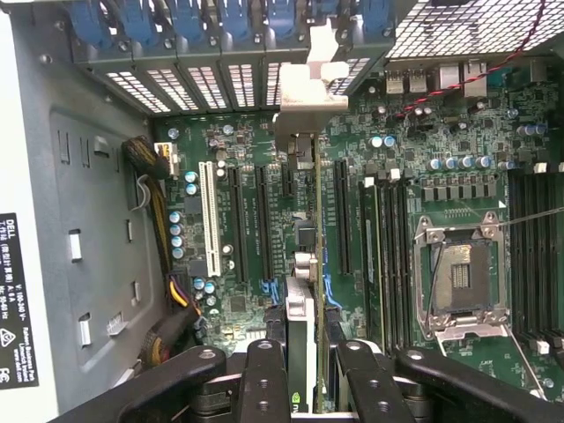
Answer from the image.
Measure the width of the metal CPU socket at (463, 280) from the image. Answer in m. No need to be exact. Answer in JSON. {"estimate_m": 0.05}
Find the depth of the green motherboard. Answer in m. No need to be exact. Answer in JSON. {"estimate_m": 0.27}
